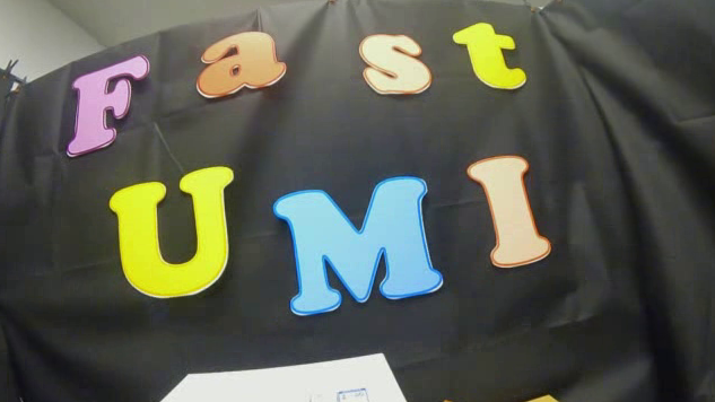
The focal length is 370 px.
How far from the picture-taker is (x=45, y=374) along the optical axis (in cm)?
53.1

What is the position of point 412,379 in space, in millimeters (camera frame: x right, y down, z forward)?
(129, 440, 696)

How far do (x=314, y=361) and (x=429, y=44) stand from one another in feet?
3.160

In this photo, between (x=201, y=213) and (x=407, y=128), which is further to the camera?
(x=407, y=128)

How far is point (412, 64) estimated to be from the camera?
0.885 m

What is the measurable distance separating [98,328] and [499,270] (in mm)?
970

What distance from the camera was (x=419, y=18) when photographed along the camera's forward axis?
928 mm

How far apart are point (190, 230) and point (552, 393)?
999mm

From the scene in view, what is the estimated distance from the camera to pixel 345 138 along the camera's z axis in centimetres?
81.5

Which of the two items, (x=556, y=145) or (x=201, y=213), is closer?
(x=201, y=213)

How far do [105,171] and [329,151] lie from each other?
54.8 cm

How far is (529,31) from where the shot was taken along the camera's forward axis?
94.9 centimetres

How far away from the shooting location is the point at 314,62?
2.786 feet

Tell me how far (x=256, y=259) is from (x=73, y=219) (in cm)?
49.5

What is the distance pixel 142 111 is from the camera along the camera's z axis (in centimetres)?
76.5

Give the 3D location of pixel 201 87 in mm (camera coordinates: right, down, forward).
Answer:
(-372, -334, 794)

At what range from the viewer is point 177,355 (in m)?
0.657

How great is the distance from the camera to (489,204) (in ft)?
2.683

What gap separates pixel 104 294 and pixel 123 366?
0.663 ft

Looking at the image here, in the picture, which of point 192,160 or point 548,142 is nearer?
point 192,160

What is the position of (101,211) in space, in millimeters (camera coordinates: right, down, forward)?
(-603, 1, 699)
